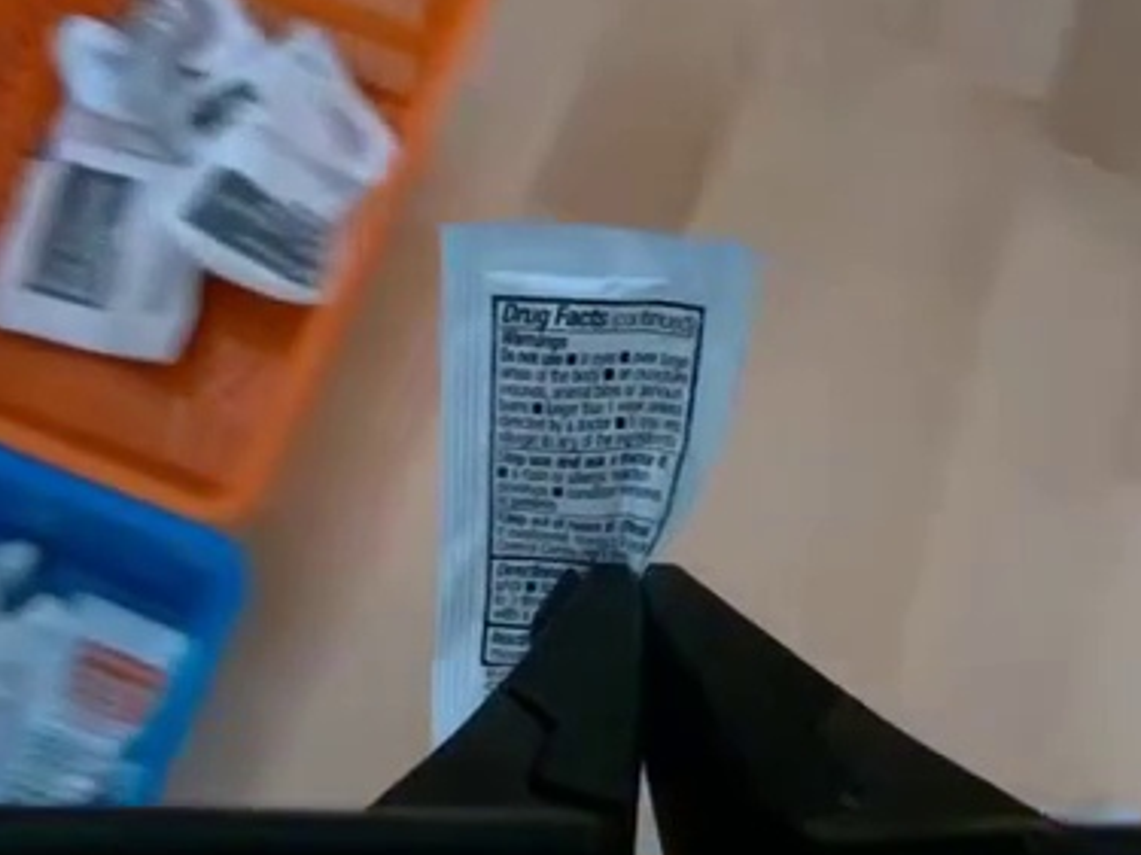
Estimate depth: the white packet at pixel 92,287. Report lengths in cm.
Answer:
25.2 centimeters.
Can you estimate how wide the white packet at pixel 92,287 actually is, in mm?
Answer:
56 millimeters.
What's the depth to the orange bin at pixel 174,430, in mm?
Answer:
253 millimeters.
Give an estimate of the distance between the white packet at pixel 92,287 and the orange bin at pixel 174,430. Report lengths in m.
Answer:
0.042 meters.
